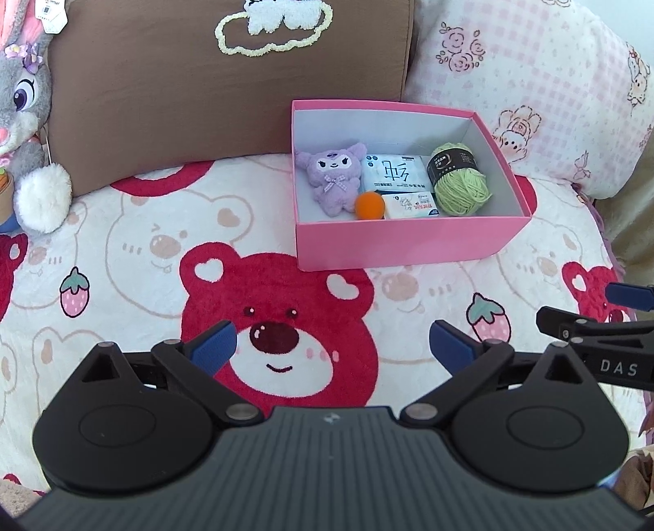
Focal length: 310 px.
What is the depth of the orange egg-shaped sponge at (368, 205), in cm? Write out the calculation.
Physical size ~ 4.0 cm
Edges: (354, 205), (384, 205)
Size in the image = 384 - 354 = 30 px
Depth = focal length * physical size / size in the image = 310 * 4.0 / 30 = 41.3 cm
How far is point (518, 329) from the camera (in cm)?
35.2
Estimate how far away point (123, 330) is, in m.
0.312
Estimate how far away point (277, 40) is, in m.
0.317
